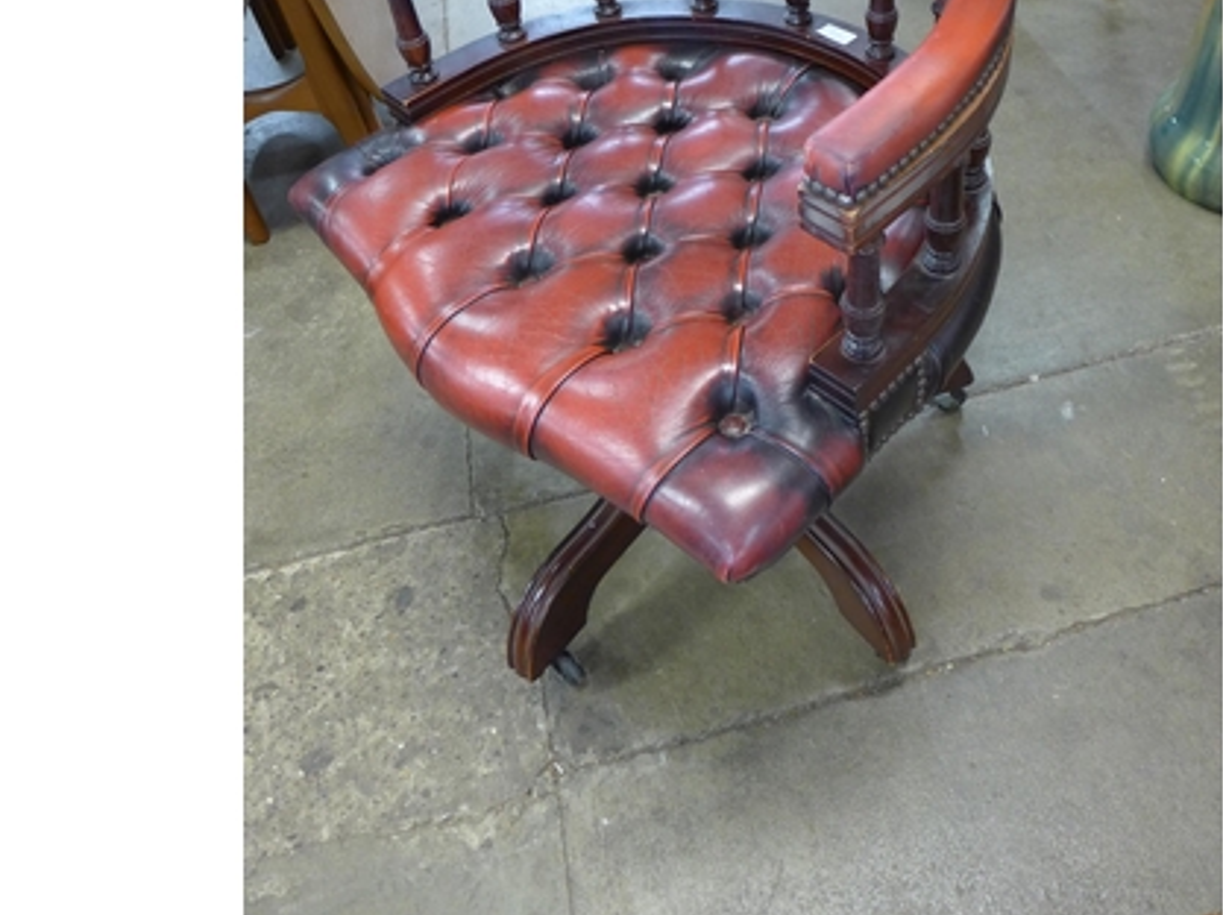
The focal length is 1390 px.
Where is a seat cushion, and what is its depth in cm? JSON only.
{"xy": [620, 280], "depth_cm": 107.1}
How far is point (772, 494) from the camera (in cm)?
93.3
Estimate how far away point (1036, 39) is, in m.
1.983
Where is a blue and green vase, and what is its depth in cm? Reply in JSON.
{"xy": [1195, 115], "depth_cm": 165.2}
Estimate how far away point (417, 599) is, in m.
1.346
